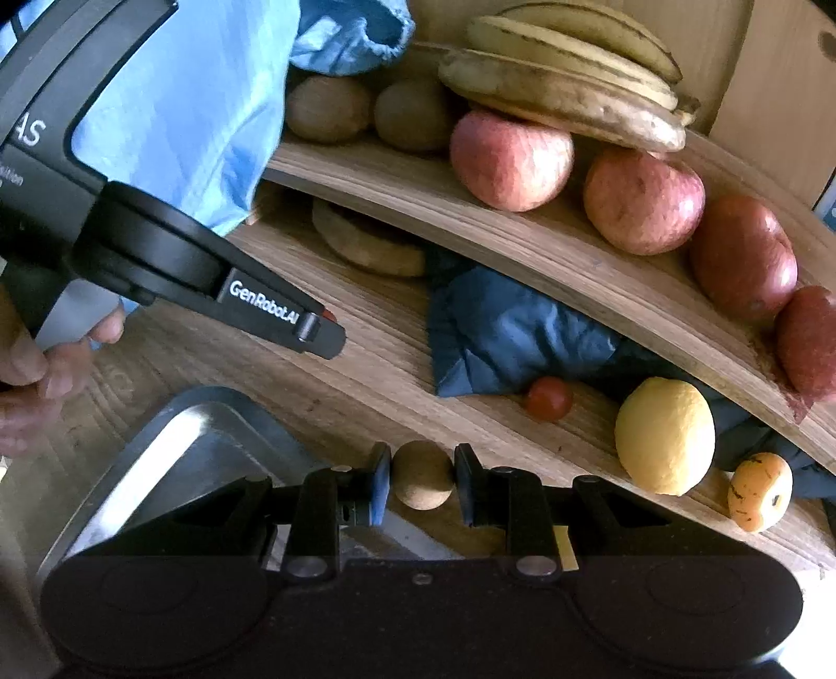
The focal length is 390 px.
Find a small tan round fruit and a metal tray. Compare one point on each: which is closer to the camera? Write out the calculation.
Small tan round fruit: at (422, 468), depth: about 13.5 cm
Metal tray: at (213, 437), depth: about 18.4 cm
Depths: 13.5 < 18.4
Closer: small tan round fruit
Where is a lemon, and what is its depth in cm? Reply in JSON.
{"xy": [663, 423], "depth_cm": 15.7}
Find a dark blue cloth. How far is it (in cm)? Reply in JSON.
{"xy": [497, 333], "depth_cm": 19.6}
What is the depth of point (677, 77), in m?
0.143
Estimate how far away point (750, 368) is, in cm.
15.1
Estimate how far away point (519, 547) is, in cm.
6.2
